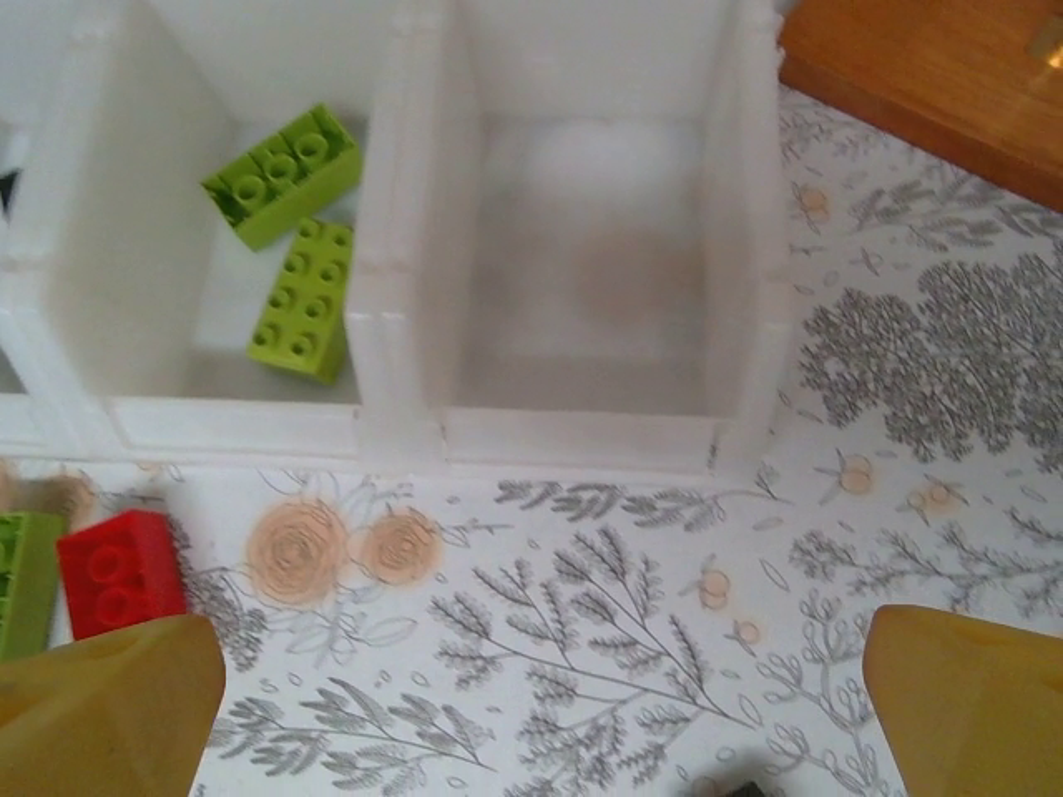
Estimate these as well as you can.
- Suppose a pointer is wrongly resting on the red lego at (120, 572) instead of the lime brick at (304, 166). To fix it, should it slide left or right in the picture?
[A] left
[B] right
- [B]
- Which way should I push the red lego at (120, 572) to get it closer to the lime brick at (304, 166): right or left, from the camera's view?
[A] left
[B] right
- [B]
